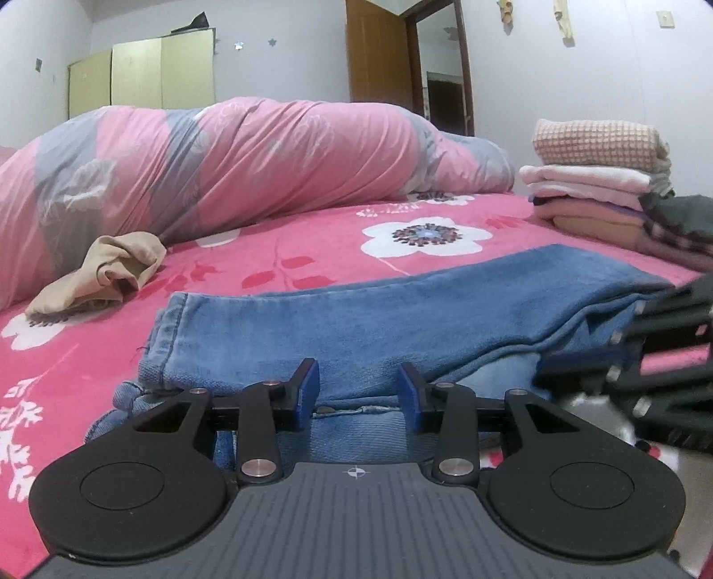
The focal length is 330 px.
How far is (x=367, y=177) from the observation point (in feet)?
2.446

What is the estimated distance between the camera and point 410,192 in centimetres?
89.8

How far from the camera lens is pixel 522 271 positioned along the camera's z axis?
293 mm

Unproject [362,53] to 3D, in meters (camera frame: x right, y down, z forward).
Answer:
(0.038, -1.741, 1.972)

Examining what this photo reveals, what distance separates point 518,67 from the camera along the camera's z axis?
1.405m

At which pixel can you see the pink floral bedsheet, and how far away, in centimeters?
(312, 232), 58.6 centimeters

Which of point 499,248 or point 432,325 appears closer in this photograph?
point 432,325

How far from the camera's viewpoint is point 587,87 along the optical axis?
1076 millimetres

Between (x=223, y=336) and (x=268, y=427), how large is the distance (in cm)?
13.6

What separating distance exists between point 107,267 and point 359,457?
0.373 meters

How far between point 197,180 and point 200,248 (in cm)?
12.8

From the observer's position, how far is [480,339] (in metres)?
0.180

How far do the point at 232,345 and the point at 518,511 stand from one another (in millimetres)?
176

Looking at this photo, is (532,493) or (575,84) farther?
(575,84)

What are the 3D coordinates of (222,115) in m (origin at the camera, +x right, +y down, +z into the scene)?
(-0.266, -0.350, 0.551)

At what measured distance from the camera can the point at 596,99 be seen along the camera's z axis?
1.059 meters

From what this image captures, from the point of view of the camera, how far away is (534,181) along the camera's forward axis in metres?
0.579

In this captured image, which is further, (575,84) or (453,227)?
(575,84)
